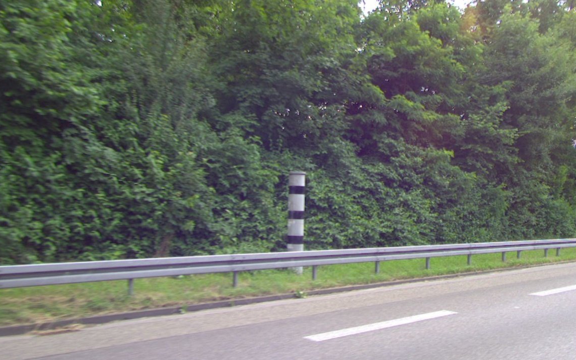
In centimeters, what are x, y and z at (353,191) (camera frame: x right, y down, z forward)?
(204, 36, 1546)

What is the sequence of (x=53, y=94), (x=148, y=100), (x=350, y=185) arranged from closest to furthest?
(x=53, y=94) → (x=148, y=100) → (x=350, y=185)

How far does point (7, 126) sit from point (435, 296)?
8.96 m

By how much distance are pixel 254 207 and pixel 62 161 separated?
4.76 meters

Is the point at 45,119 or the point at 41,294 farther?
the point at 45,119

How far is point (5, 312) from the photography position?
7117 mm

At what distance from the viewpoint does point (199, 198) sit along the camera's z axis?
39.0 ft

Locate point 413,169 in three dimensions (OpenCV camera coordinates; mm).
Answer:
(4260, -329, 16857)

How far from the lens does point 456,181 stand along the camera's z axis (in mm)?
18582

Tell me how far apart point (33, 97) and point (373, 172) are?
9.87 metres

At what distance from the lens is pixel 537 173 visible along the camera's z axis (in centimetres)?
2284

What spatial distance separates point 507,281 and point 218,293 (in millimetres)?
7141

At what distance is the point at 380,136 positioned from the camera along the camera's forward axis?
17.5 meters

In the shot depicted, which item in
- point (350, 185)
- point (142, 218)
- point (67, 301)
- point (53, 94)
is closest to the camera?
point (67, 301)

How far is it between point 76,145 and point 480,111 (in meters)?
16.7

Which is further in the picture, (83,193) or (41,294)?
(83,193)

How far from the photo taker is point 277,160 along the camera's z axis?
14.7m

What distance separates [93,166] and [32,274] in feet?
11.5

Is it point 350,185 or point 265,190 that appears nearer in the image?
point 265,190

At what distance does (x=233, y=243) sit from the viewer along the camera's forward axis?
11.7 metres

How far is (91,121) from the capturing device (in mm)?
11406

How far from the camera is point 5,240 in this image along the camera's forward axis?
30.3 feet

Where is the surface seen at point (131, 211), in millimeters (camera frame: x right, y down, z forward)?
(-3379, 673, 11013)
